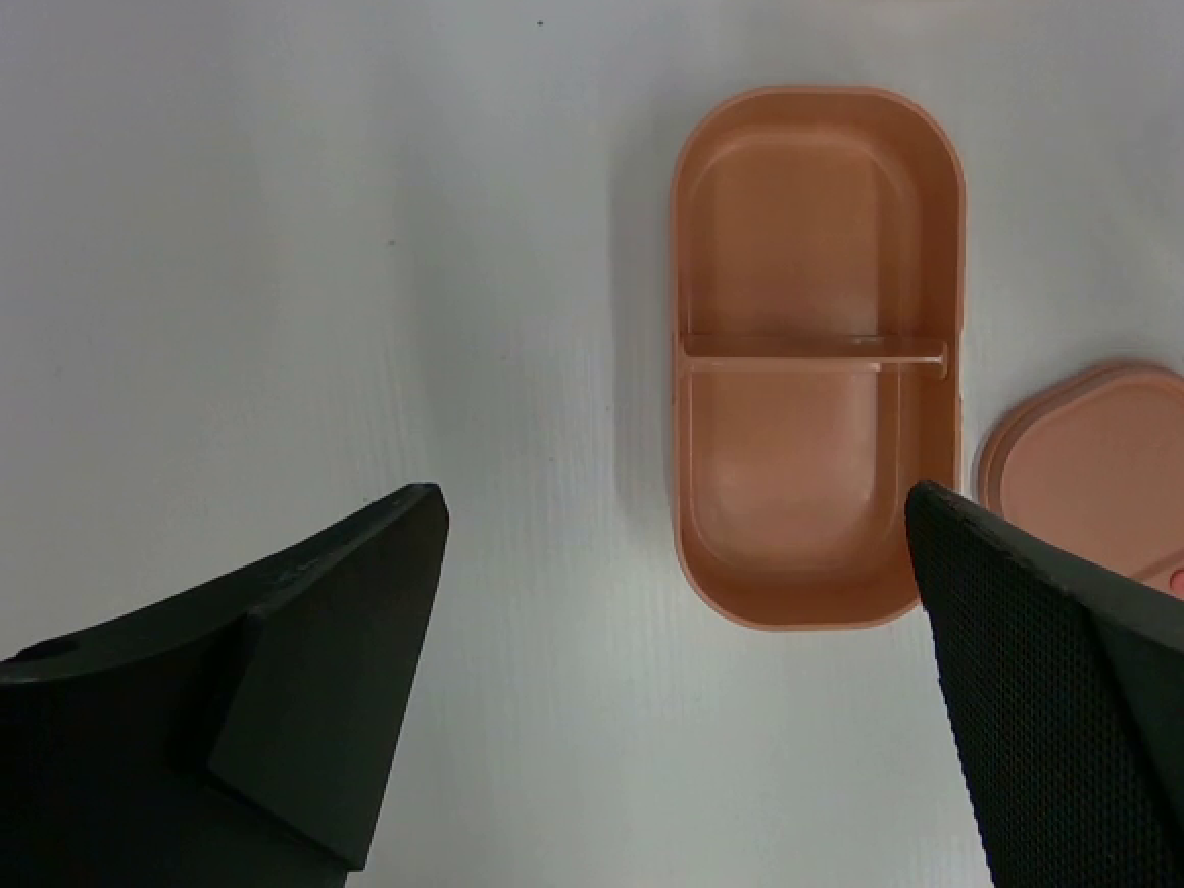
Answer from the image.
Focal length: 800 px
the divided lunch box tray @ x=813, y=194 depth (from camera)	12.1 in
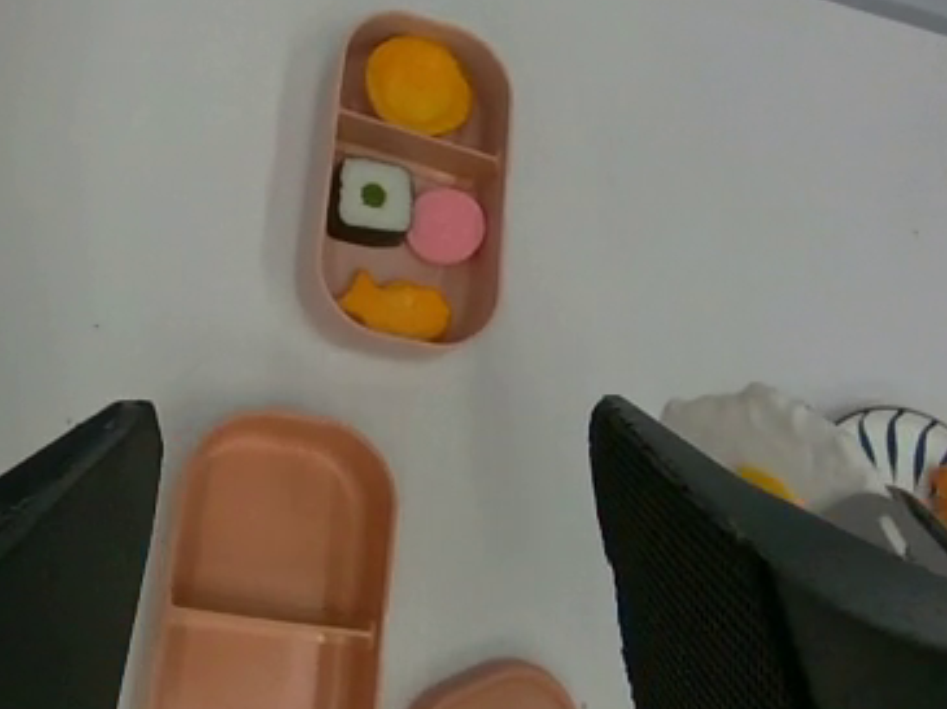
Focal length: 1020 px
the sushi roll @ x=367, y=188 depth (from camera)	21.1 in
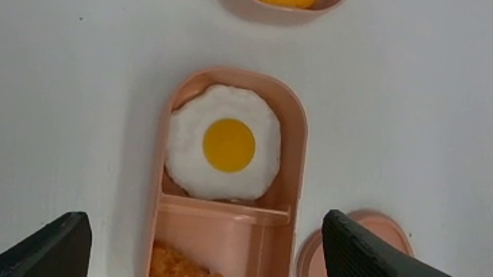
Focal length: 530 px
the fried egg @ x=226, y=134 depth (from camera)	15.1 in
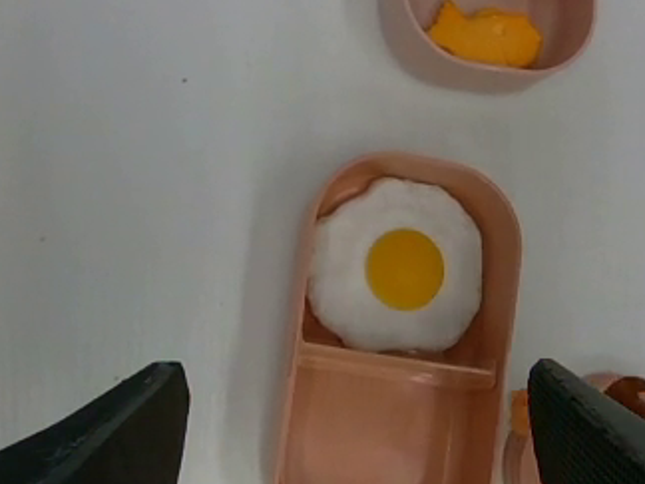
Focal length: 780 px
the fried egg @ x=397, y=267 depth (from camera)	14.9 in
